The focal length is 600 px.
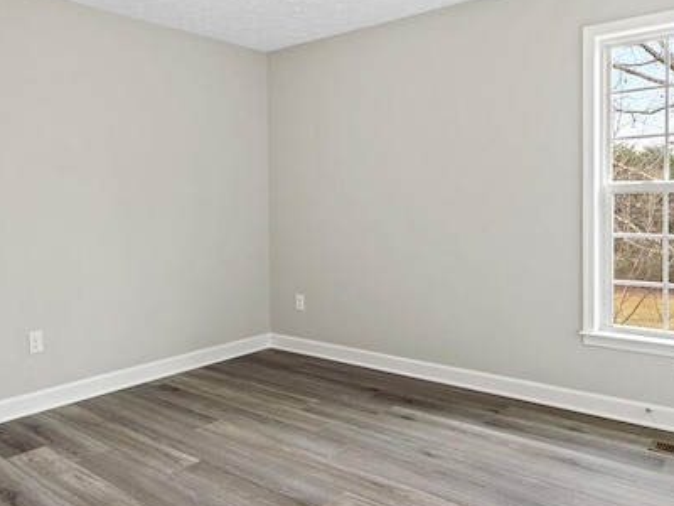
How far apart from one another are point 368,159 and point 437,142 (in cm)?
56

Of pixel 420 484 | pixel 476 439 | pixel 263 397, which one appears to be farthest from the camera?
pixel 263 397

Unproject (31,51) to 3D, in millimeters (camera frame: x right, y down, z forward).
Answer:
(-1778, -1171, 3253)

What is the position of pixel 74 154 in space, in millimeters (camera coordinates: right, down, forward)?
(-1618, -608, 3517)

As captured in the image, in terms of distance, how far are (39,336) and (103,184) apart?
39.7 inches

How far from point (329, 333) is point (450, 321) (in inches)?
40.6

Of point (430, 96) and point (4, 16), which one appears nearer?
point (4, 16)

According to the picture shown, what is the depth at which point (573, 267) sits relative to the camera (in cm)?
354

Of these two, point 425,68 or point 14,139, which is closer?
point 14,139

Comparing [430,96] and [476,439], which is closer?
[476,439]

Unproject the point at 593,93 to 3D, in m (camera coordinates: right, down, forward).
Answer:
(1.41, -0.89, 3.40)

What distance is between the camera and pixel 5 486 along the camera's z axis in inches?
98.7

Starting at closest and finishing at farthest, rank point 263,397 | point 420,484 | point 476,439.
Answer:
point 420,484
point 476,439
point 263,397

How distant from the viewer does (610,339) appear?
346cm

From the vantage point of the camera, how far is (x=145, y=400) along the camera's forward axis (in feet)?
11.9

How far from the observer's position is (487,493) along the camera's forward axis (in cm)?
261

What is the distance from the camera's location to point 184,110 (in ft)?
13.7

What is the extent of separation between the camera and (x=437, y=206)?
13.3 feet

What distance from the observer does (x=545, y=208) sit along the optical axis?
11.9 ft

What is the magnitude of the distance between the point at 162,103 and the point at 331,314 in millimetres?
2008

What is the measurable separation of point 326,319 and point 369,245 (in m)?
0.71

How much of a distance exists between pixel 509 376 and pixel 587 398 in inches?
17.4

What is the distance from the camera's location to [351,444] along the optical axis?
10.1 ft
